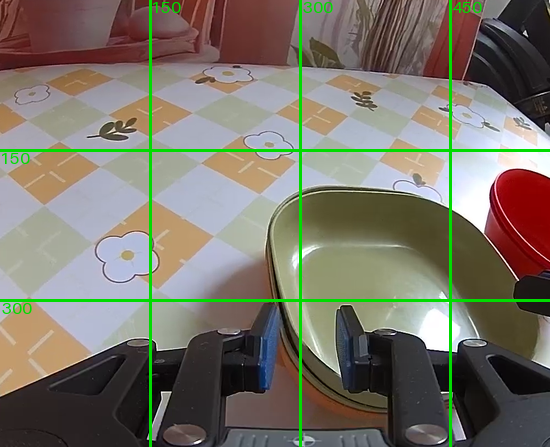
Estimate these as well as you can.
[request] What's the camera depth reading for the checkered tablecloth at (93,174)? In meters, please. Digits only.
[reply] 0.297
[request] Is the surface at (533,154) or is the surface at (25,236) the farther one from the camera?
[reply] surface at (533,154)
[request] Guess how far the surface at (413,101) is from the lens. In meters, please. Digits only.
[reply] 0.493
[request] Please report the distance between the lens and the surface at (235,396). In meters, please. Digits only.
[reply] 0.201
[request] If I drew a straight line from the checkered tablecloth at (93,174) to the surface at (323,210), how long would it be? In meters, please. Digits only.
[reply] 0.183
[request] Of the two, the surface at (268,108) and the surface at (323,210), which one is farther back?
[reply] surface at (268,108)
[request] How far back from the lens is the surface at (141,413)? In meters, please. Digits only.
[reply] 0.080
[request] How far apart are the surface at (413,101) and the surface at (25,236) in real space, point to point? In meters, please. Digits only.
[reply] 0.459
